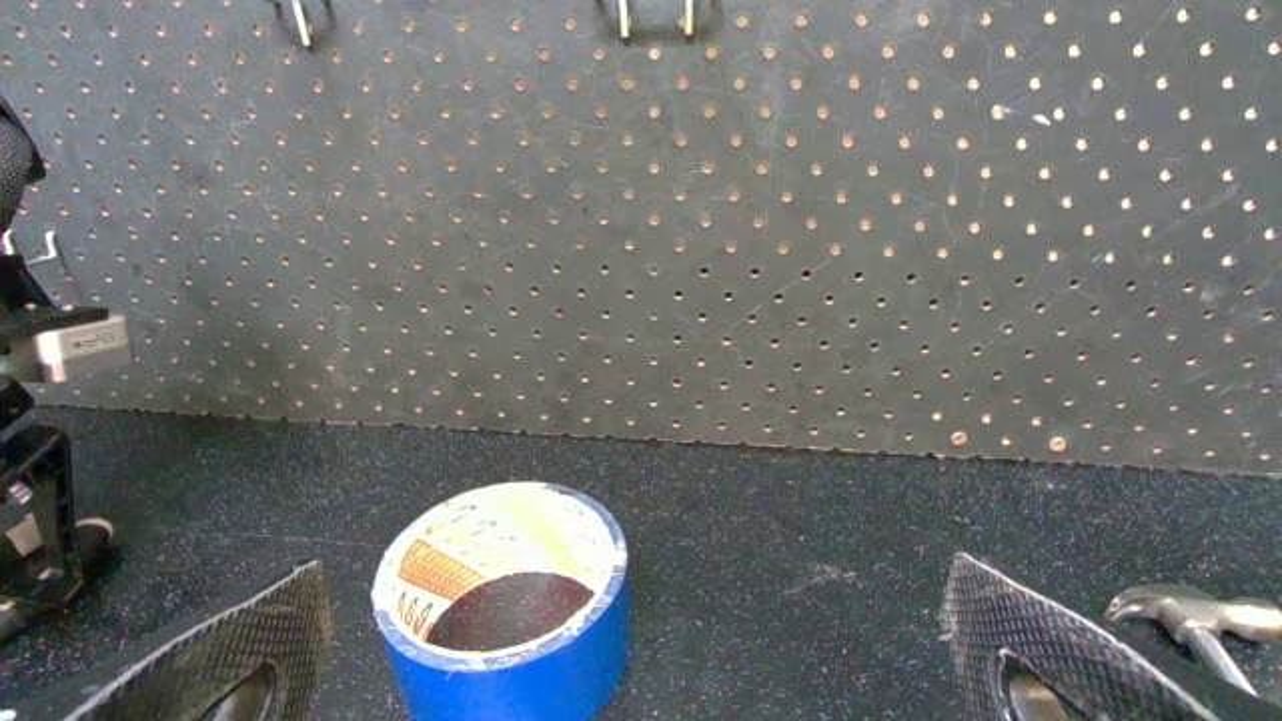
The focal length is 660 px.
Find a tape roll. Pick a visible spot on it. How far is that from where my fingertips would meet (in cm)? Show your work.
Where the fingertips would meet: pixel (639, 568), depth: about 9.9 cm
Tape roll: pixel (501, 581), depth: about 29.1 cm
Ahead = object depth - fingertip depth = 29.1 - 9.9 = 19.2 cm
Right of the fingertips: about -6.1 cm
Down from the fingertips: about 6.5 cm
Distance = sqrt(ahead^2 + right^2 + down^2) = sqrt(19.2^2 + (-6.1)^2 + 6.5^2) = 21.2 cm
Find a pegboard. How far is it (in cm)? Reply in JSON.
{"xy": [862, 227], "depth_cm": 31.4}
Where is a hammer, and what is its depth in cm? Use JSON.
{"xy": [1194, 617], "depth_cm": 25.8}
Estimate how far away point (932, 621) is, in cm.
27.0
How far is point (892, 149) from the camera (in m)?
0.297
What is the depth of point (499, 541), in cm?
27.9
